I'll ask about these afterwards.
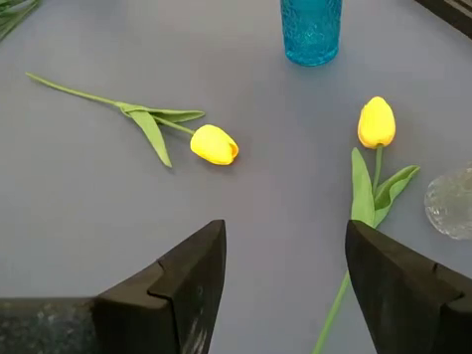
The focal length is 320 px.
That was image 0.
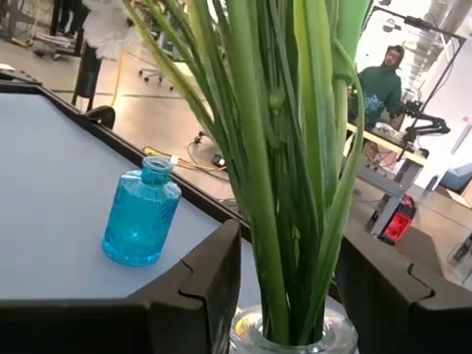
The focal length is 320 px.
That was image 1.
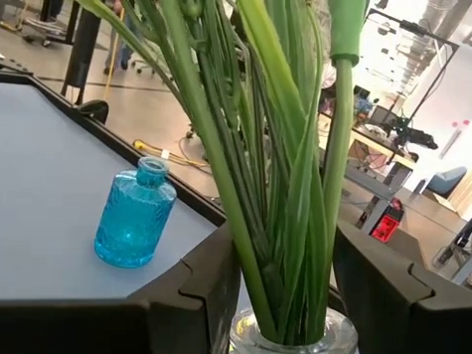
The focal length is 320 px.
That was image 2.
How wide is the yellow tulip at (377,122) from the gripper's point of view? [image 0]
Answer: I'd estimate 3.2 cm.
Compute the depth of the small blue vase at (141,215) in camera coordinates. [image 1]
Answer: 31.6 cm.
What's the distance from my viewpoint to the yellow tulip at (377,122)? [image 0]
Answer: Close to 29.2 cm.
